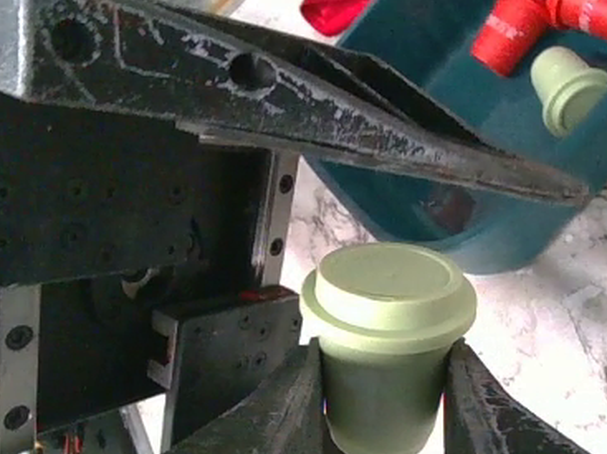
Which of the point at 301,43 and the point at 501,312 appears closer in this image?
the point at 301,43

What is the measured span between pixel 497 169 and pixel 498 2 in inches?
9.54

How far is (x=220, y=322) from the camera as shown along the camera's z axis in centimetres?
18.4

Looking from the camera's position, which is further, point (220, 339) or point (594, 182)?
point (594, 182)

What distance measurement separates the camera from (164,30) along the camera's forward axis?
128 millimetres

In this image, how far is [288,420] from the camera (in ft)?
0.32

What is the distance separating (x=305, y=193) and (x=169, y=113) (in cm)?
30.8

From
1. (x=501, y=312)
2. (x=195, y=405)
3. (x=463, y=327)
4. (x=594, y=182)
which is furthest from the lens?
(x=501, y=312)

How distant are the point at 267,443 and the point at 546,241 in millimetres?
237

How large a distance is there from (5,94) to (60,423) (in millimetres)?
85

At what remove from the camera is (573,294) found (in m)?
0.29

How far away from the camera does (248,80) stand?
0.447 feet

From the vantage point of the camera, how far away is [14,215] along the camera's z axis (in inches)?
5.38

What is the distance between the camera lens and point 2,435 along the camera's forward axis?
5.93 inches

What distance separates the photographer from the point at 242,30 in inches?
5.93

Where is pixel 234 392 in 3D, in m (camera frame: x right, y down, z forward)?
(-0.020, 0.050, 0.195)

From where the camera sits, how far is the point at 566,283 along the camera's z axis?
29.3 centimetres

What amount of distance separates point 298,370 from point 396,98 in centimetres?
9.0

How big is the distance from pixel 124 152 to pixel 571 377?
21.6cm

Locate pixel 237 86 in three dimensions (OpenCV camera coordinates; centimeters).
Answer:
(-1.3, -2.8, 13.6)

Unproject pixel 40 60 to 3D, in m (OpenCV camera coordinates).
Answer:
(-0.044, -0.028, 0.119)

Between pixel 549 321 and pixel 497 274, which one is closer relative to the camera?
pixel 549 321

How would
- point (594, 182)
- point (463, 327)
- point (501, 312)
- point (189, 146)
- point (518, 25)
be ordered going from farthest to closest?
point (518, 25)
point (501, 312)
point (594, 182)
point (189, 146)
point (463, 327)
